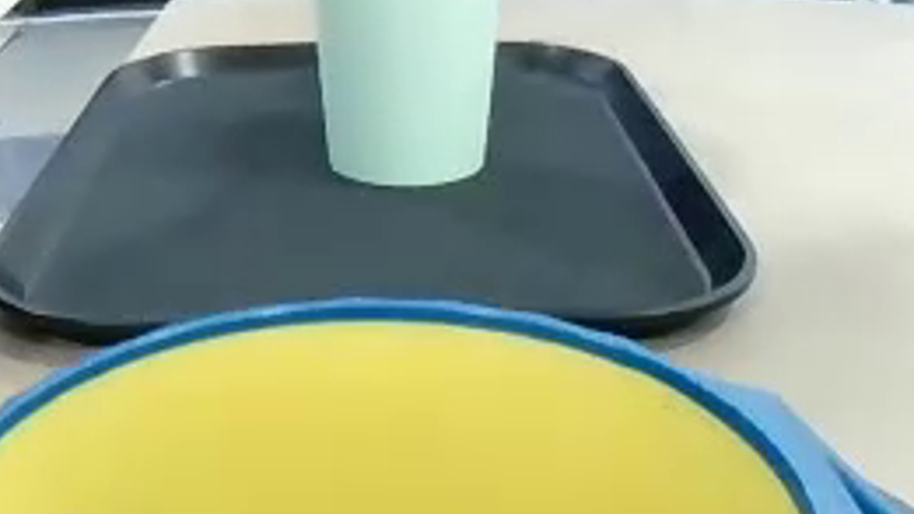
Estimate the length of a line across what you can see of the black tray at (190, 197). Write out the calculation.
Physical size ≈ 26.6 cm
Opposite edges: (25, 195), (707, 187)
Size in pixels = √((707 − 25)² + (195 − 187)²) = 682 px
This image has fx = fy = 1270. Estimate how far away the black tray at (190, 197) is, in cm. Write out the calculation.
Distance from the camera = focal length × physical size / size in pixels = 1270 × 26.6 / 682 = 49.5 cm
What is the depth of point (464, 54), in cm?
48.3
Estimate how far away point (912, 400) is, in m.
0.356
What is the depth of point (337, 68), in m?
0.490
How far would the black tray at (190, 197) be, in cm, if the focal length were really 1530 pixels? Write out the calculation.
Distance from the camera = focal length × physical size / size in pixels = 1530 × 26.6 / 682 = 59.7 cm
